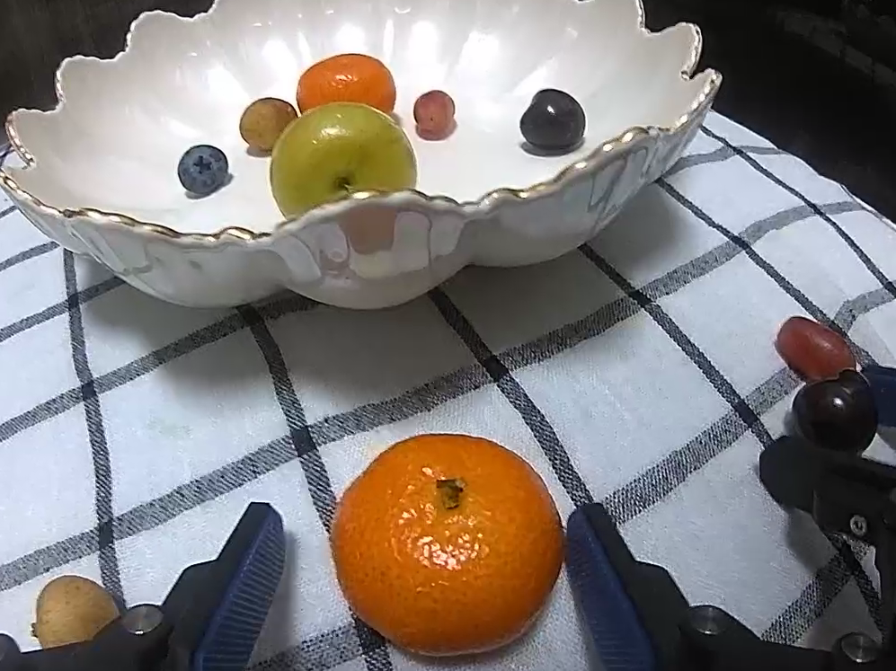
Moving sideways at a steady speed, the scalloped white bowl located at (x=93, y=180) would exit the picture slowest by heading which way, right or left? right
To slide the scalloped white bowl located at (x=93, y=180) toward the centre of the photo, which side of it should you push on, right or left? left
